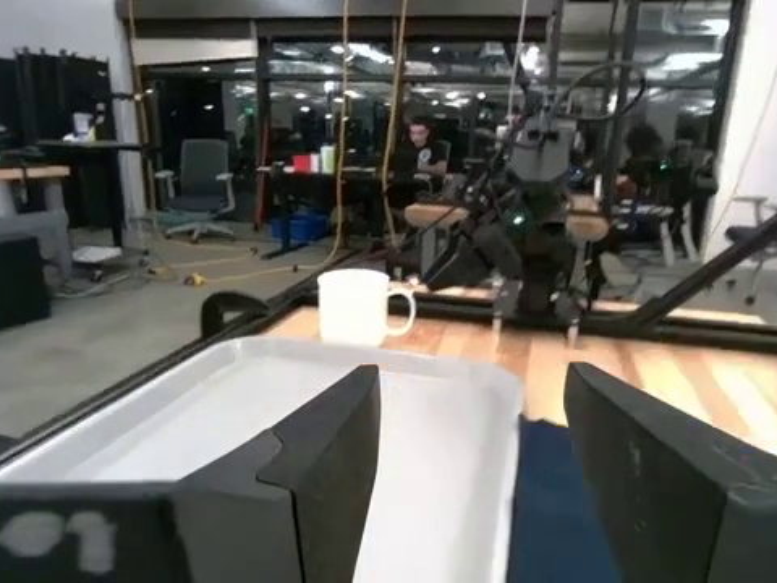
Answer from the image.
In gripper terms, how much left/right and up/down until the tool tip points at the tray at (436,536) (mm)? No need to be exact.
left by 7, down by 217
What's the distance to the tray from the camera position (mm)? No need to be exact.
353
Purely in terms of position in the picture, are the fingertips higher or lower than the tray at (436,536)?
higher
